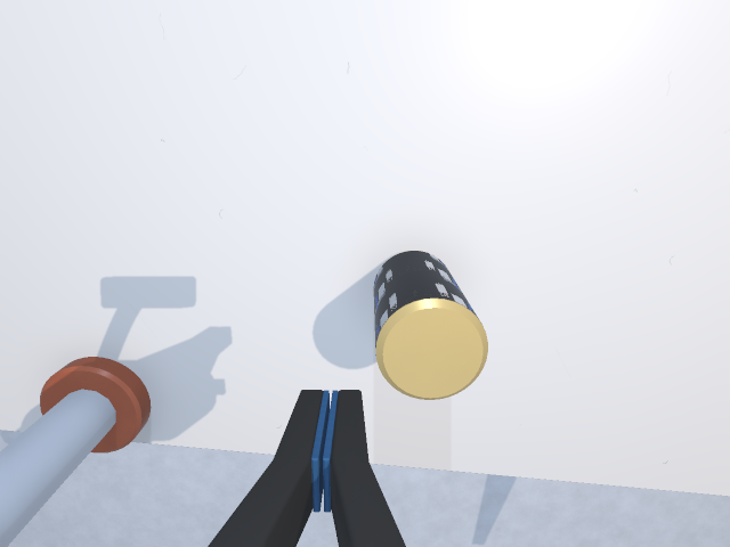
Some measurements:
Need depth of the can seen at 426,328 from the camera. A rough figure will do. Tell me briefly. It's roughly 0.25m from the lens.
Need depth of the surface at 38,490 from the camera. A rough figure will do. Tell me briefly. It's roughly 0.29m from the lens.
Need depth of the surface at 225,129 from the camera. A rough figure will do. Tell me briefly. It's roughly 0.33m from the lens.
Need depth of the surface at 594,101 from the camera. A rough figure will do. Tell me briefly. It's roughly 0.32m from the lens.
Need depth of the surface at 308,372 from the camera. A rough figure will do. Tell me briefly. It's roughly 0.39m from the lens.
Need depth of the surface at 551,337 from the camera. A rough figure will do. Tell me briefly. It's roughly 0.38m from the lens.
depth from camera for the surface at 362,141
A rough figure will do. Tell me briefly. I'd say 0.33m.
